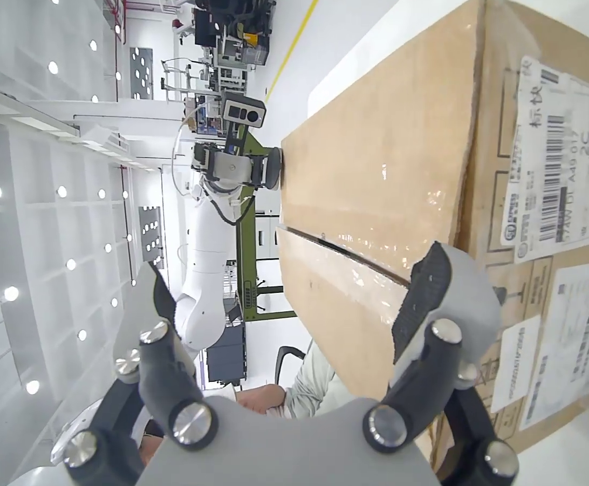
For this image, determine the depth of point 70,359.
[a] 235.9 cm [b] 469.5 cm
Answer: [b]
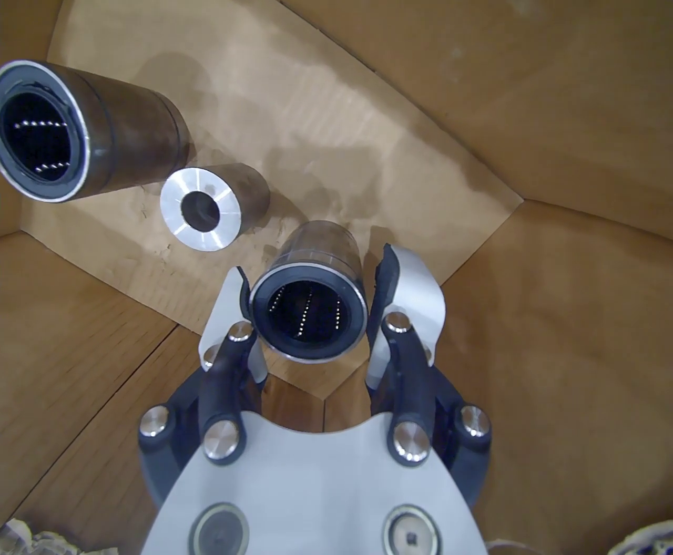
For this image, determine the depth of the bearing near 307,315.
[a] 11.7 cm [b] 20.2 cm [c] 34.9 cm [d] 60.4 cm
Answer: [a]
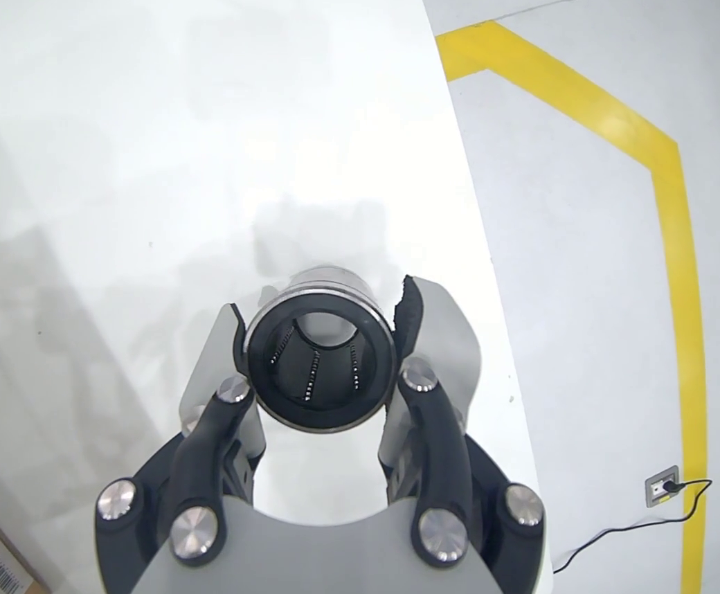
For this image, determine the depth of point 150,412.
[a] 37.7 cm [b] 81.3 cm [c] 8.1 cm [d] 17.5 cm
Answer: [d]
